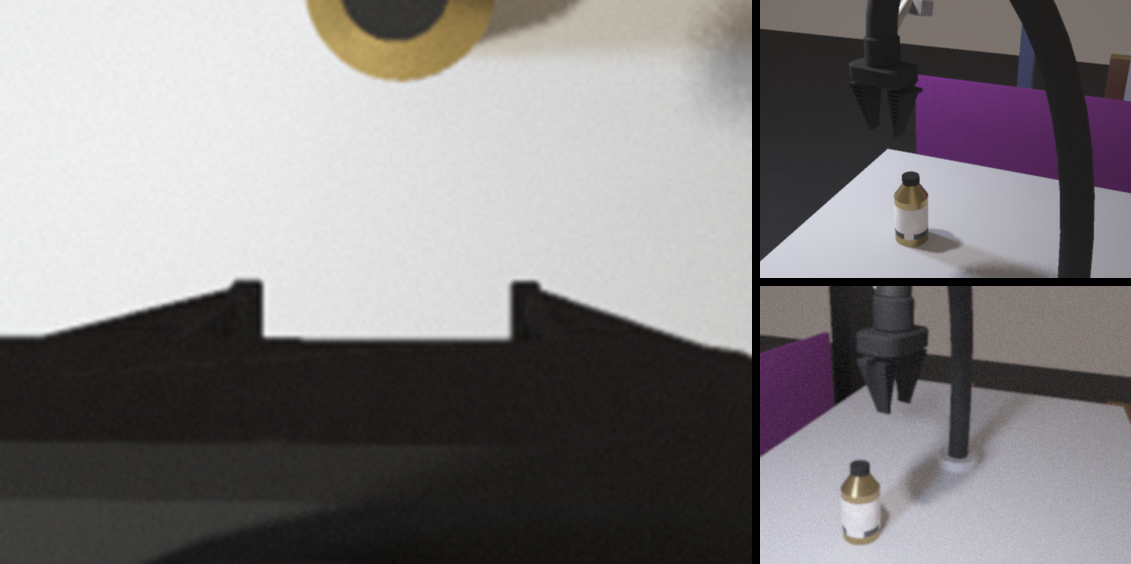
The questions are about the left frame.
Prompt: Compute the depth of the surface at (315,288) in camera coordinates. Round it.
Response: 0.41 m

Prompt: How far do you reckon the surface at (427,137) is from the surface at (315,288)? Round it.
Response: 0.08 m

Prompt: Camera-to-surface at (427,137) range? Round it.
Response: 0.39 m

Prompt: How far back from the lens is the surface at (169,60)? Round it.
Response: 0.39 m

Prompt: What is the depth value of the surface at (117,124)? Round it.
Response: 0.40 m

